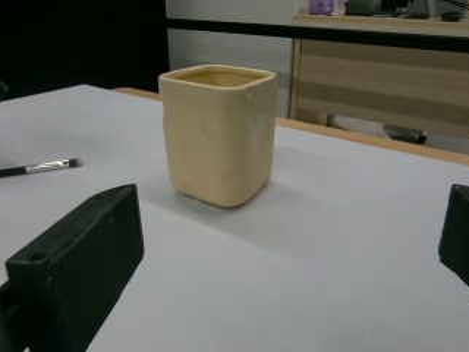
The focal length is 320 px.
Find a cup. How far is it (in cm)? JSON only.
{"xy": [217, 97], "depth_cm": 23.0}
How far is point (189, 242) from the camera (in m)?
0.24
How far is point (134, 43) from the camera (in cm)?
154.7
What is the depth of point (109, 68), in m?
1.49
